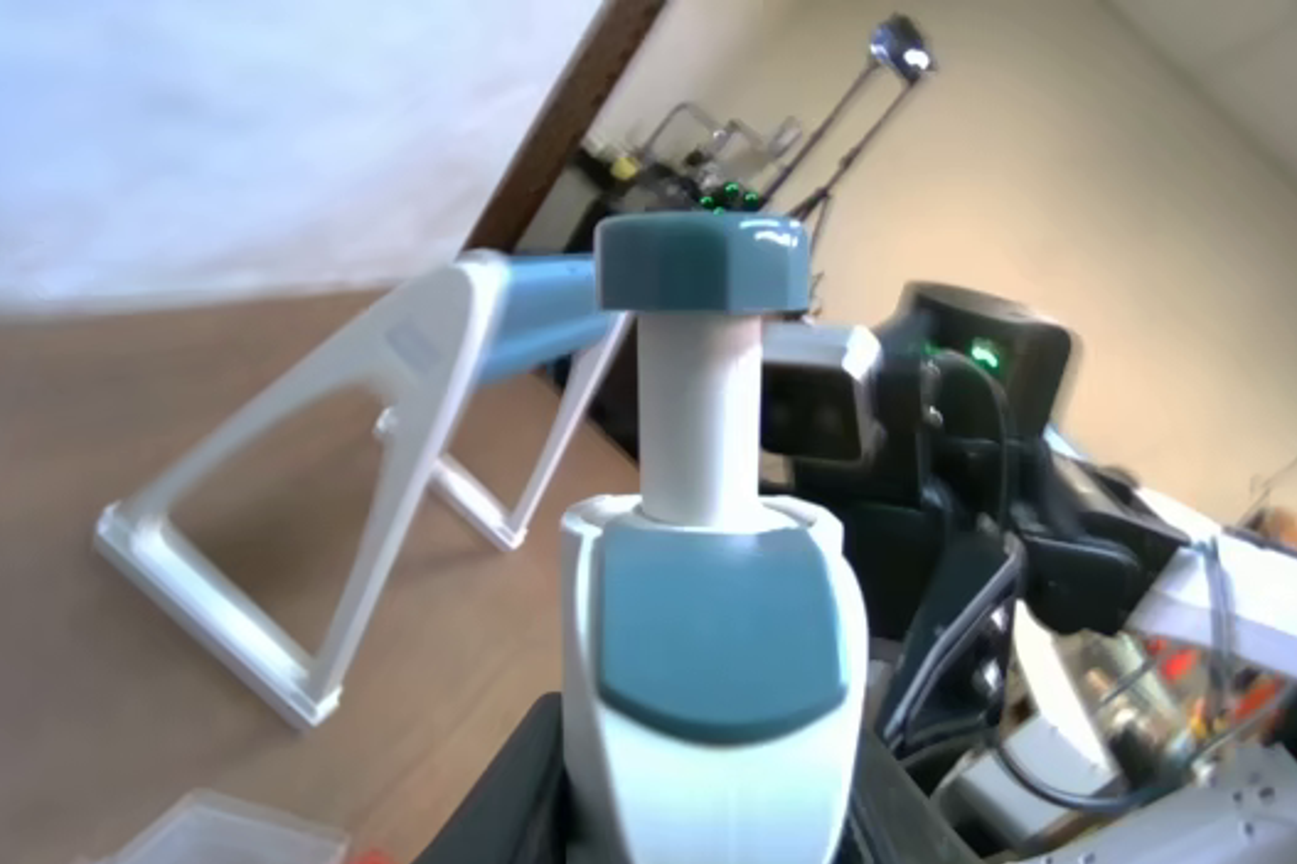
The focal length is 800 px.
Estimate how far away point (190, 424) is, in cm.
57.9
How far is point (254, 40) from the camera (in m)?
0.560
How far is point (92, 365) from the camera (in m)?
0.556
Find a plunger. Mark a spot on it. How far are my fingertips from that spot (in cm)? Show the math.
Where the fingertips would meet: at (669, 742), depth ≈ 9.6 cm
Plunger: at (697, 259), depth ≈ 6.8 cm
Forward = object depth − fingertip depth = 6.8 − 9.6 = -2.8 cm
Right of the fingertips ≈ 0.2 cm
Down from the fingertips ≈ -5.2 cm
Total distance = √(forward² + right² + down²) = √((-2.8)² + 0.2² + (-5.2)²) = 5.9 cm
